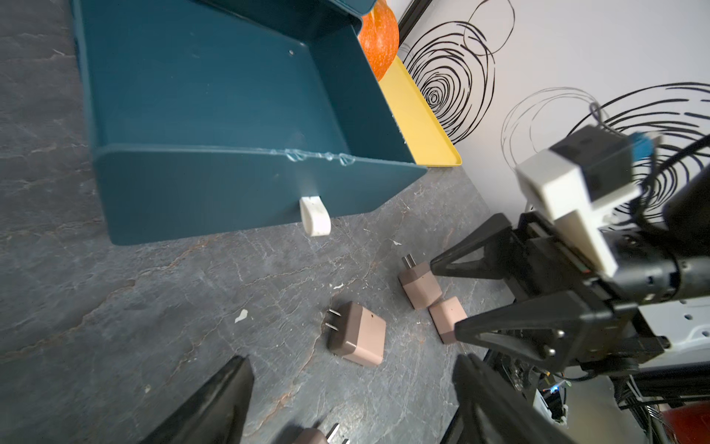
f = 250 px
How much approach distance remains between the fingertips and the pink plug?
91 mm
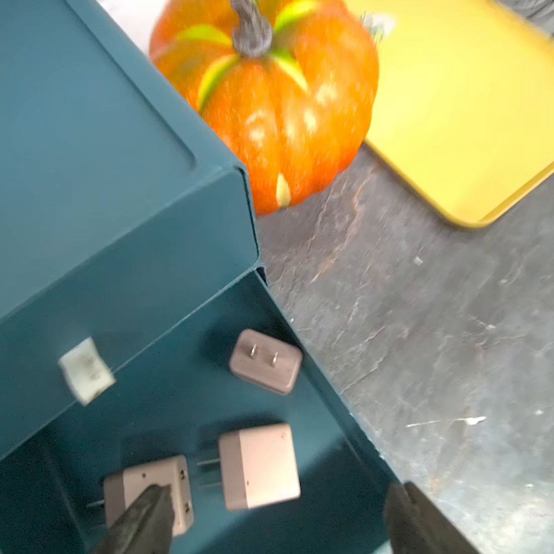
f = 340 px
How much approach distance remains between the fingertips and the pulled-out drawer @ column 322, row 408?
117 mm
